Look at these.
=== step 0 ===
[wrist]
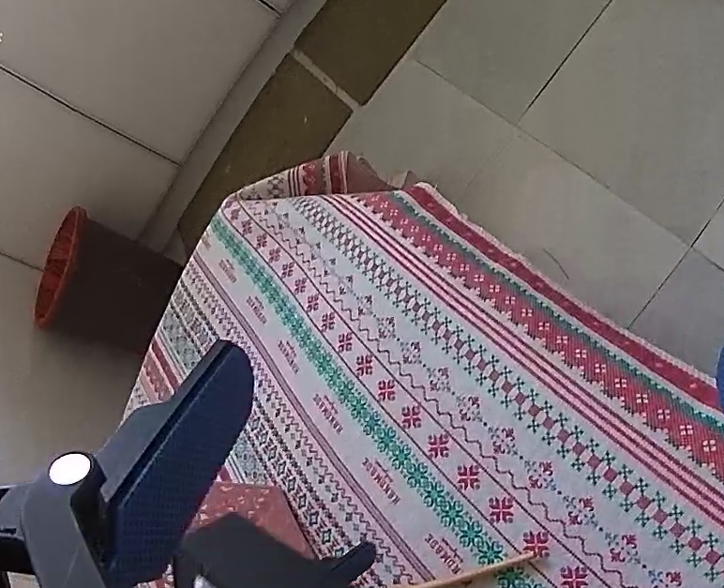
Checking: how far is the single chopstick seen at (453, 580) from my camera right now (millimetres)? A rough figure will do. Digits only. 300
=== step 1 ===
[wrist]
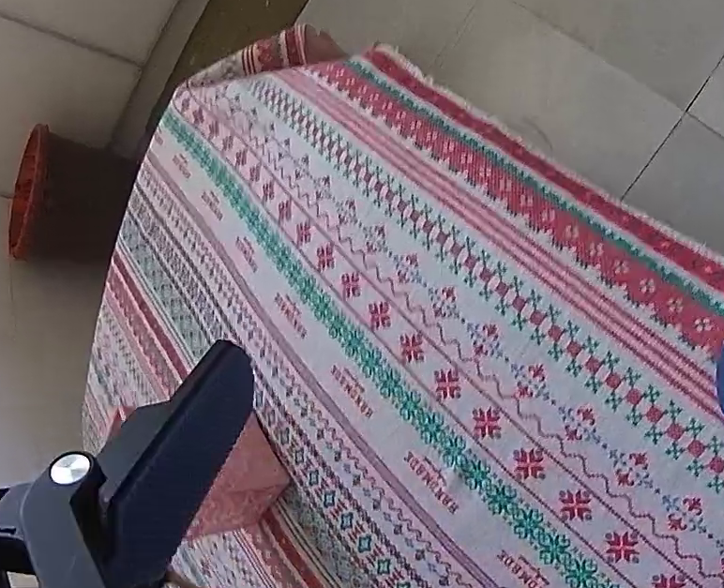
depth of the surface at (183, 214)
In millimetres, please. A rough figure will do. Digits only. 491
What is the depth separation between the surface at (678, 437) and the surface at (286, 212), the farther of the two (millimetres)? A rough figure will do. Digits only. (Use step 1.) 188
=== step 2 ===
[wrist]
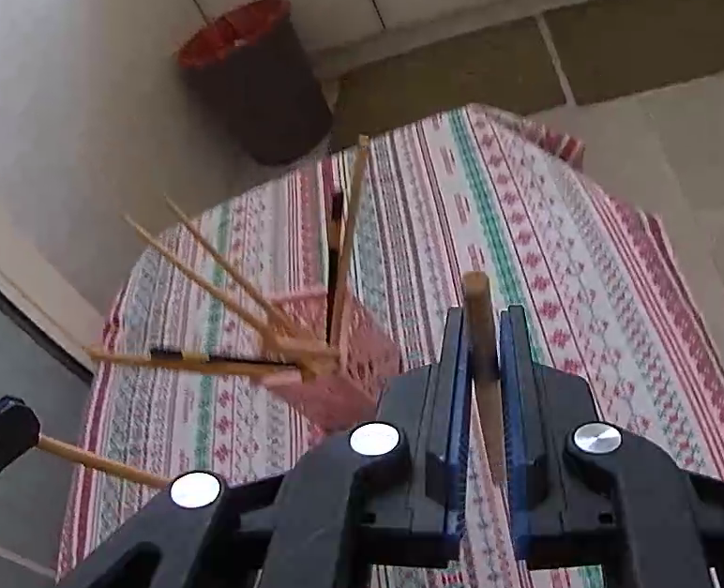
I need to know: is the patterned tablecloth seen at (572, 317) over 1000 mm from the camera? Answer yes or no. no
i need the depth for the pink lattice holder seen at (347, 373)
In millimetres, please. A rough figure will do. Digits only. 386
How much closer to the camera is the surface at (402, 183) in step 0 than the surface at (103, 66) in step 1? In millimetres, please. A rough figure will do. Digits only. 259
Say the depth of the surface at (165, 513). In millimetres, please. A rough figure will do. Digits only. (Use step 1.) 87
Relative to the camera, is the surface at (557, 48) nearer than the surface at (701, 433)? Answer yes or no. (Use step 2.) no
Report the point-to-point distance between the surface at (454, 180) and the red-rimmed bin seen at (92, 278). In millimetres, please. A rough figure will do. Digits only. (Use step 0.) 716
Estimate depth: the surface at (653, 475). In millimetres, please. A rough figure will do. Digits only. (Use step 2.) 68
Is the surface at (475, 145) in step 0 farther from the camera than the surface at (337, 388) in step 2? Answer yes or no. yes
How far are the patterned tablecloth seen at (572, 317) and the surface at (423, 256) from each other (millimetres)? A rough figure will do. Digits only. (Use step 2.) 161
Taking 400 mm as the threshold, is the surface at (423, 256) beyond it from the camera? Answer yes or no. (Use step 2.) yes
